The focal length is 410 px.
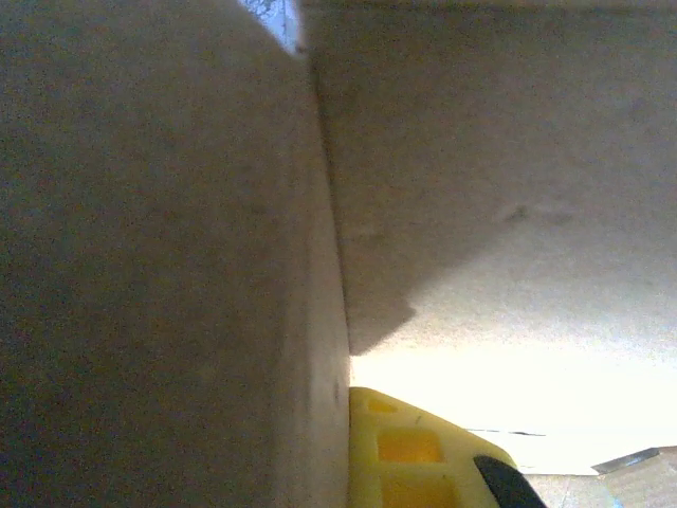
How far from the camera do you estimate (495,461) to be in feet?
0.202

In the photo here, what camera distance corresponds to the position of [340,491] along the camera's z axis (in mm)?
60

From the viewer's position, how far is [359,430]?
0.072m

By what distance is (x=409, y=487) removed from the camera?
0.059 metres

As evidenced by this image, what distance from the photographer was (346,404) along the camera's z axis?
0.079 m
